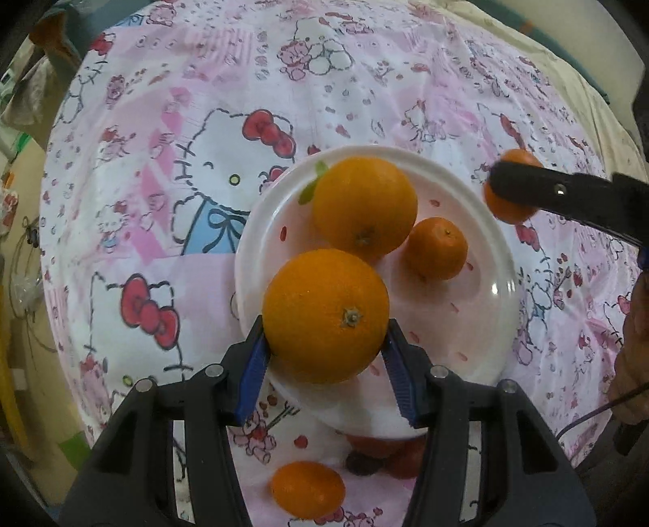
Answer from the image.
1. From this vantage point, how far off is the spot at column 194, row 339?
0.127 meters.
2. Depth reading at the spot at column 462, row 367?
0.141 meters.
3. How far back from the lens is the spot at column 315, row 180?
0.165 meters.
